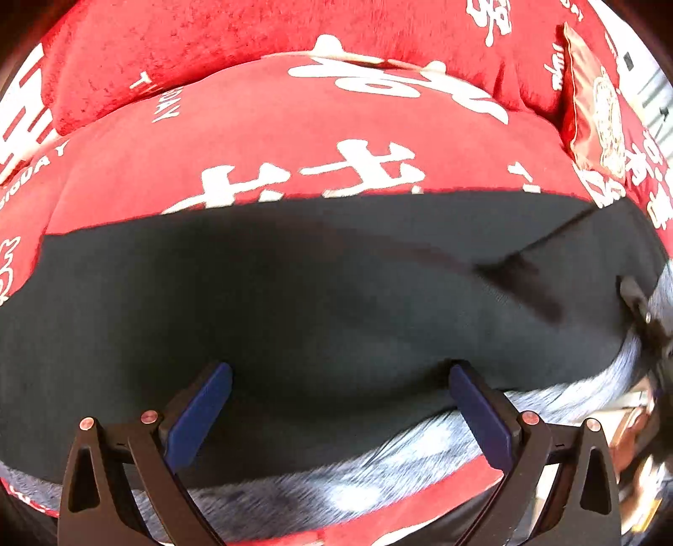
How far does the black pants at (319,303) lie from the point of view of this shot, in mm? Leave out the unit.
119

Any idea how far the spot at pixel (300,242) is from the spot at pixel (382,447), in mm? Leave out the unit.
109

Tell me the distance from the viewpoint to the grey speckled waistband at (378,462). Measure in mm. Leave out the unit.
100

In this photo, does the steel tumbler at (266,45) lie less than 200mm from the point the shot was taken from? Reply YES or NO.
not in frame

